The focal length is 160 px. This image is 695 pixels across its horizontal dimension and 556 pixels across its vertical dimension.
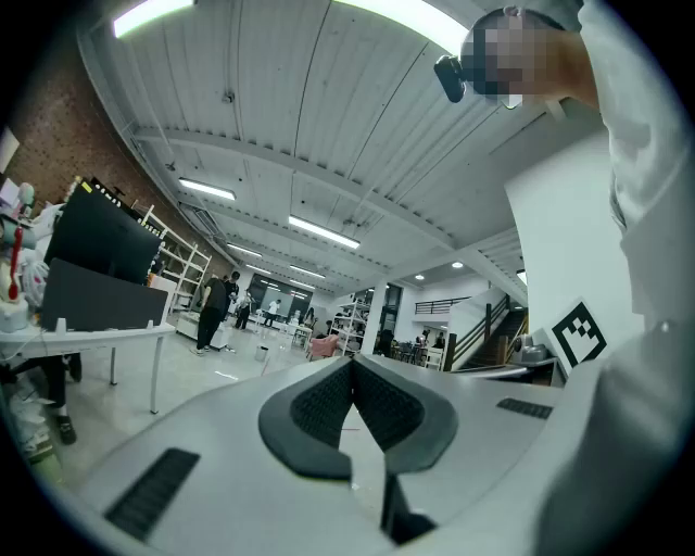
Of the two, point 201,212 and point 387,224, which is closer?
point 387,224

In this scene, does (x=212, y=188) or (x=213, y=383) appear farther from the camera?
(x=212, y=188)

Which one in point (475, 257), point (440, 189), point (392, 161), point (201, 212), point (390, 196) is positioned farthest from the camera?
point (201, 212)

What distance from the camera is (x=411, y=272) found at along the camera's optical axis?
3.54m

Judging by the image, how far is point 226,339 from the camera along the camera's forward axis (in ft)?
9.05

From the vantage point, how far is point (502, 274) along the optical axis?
2672 mm

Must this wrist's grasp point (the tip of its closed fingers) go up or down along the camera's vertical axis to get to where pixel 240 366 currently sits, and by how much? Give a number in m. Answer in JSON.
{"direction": "down", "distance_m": 1.473}

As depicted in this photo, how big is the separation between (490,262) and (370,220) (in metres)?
2.42

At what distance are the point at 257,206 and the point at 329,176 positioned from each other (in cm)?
197.9

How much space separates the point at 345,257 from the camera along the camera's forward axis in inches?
154.72

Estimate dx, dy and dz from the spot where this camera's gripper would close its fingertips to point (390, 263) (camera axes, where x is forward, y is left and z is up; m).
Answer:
(3.864, -1.013, 0.349)

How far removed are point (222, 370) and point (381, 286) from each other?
391.9 centimetres

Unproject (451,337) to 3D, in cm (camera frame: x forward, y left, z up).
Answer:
(375.6, -268.2, -163.2)

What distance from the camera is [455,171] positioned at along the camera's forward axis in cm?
139.2

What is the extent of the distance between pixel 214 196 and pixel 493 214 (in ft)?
16.55

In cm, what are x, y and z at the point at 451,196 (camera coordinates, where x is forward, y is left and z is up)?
(170.3, -124.8, 97.2)

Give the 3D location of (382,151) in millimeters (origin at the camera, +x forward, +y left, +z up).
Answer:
(1461, -352, 1299)

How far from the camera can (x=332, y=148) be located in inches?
60.76

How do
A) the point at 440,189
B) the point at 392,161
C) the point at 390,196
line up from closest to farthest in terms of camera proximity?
the point at 392,161, the point at 440,189, the point at 390,196

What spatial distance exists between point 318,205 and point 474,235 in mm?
2488

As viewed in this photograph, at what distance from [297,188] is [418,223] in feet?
6.17

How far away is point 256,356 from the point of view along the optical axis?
2.84 m

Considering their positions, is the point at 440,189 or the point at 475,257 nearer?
the point at 440,189

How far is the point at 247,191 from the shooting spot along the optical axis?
99.50 inches

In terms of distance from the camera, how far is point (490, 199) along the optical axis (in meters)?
1.51

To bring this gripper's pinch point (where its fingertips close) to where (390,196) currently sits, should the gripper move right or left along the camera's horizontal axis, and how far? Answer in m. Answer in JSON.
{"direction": "right", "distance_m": 0.539}

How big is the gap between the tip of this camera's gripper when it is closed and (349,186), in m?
2.12
